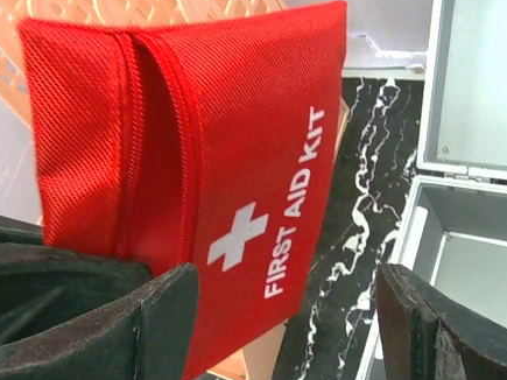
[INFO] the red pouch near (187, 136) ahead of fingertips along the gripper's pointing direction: 2.7 centimetres.
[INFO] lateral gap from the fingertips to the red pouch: 2.9 centimetres left.
